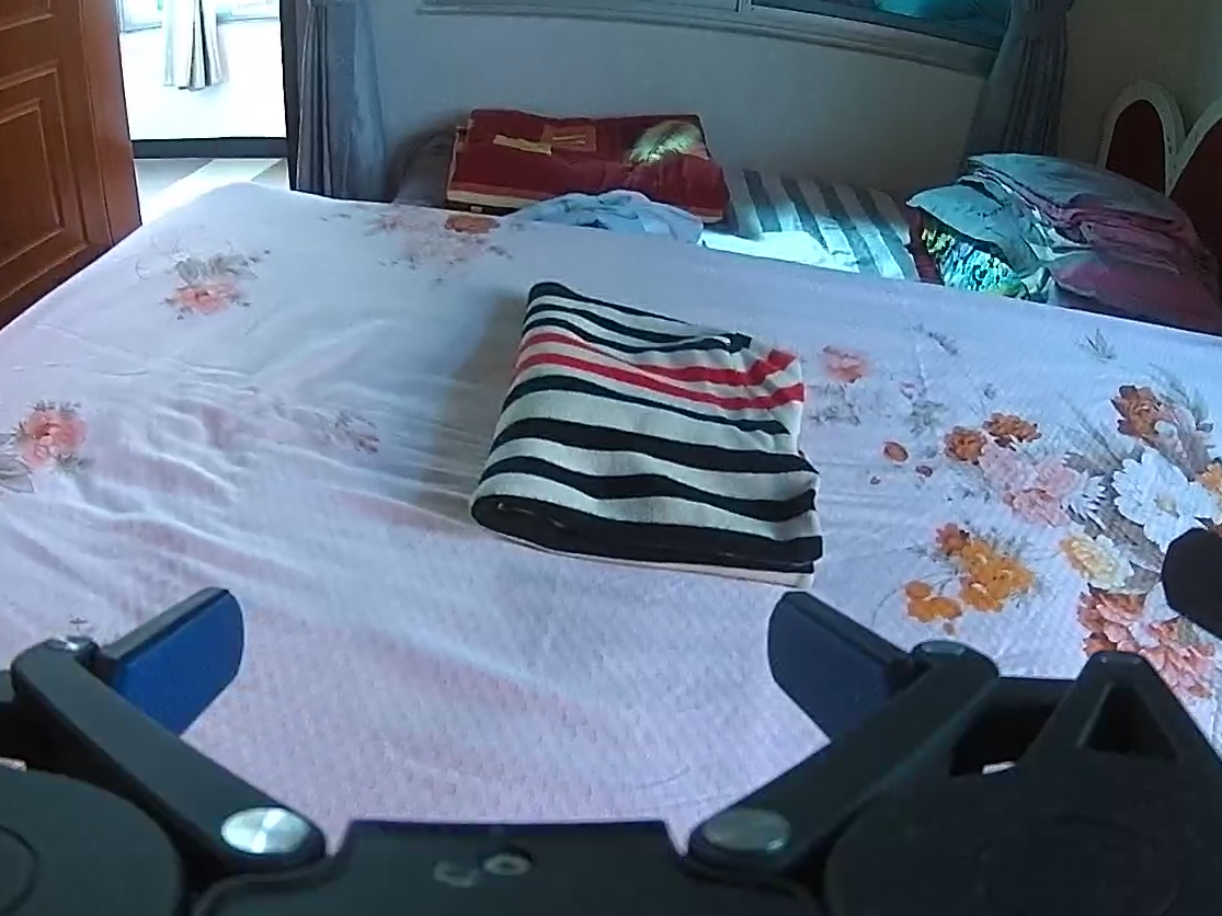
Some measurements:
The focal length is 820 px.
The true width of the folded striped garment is 21.3 centimeters.
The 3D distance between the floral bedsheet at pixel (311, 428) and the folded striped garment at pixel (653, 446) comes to 24.7 centimeters.
